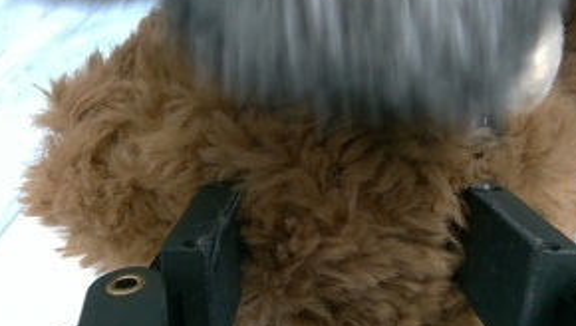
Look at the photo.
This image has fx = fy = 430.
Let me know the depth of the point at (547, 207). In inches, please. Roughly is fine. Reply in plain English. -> The point at (547, 207) is at a depth of 4 inches.
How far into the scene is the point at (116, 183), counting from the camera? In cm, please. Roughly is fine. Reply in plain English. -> Measured from the camera, the point at (116, 183) is 9 centimeters away.
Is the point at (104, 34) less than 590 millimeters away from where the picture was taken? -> Yes.
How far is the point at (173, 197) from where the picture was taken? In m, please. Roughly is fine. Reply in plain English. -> Along the camera's viewing axis, the point at (173, 197) is 0.09 meters out.
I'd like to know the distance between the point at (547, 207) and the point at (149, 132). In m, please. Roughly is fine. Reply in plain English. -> The distance from the point at (547, 207) to the point at (149, 132) is 0.09 meters.
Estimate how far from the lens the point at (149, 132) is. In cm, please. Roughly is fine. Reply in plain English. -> Measured from the camera, the point at (149, 132) is 9 centimeters away.
